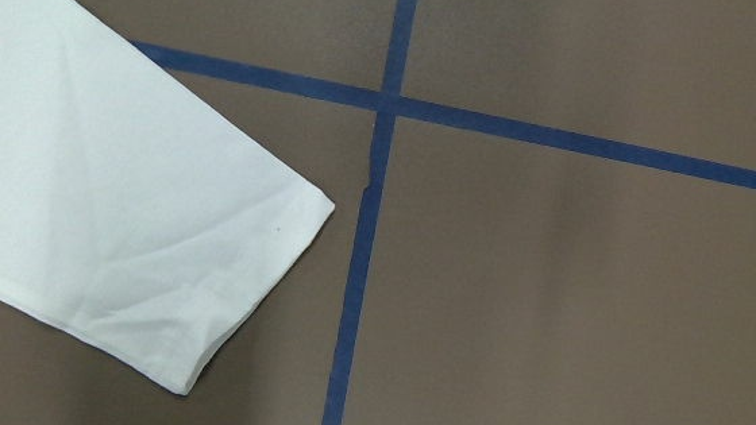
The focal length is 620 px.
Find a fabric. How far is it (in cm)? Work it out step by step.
Position in the image: (151, 223)
Endpoints: (9, 302), (179, 83)
Size in the image = √((179 - 9)² + (302 - 83)²) = 277 px
Physical size ≈ 13.5 cm
Depth = focal length · physical size / size in the image = 620 · 13.5 / 277 = 30.2 cm
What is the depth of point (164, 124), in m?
0.309
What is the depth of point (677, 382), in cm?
34.2
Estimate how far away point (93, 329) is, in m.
0.306
